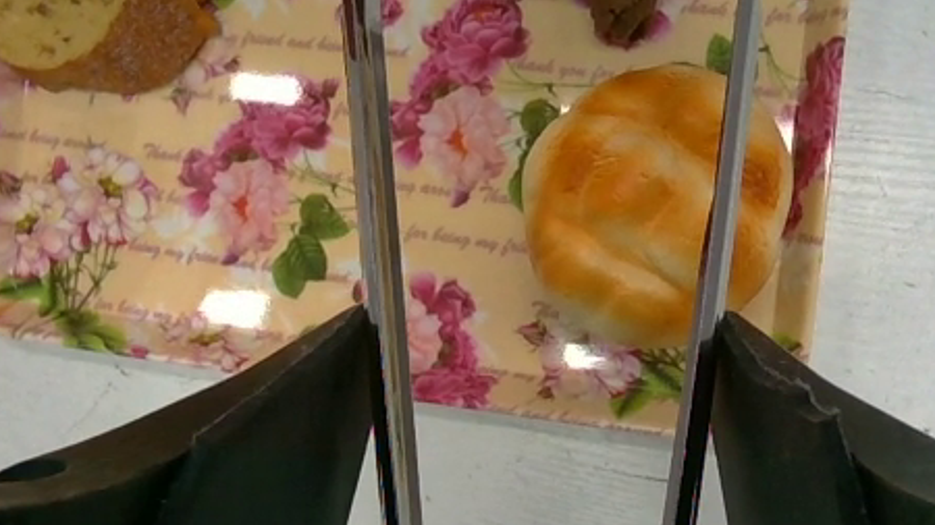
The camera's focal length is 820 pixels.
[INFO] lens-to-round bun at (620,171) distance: 21.2 cm
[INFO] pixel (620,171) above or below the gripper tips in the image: above
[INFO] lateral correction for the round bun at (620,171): 1.7 cm right
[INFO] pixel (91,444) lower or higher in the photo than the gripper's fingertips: lower
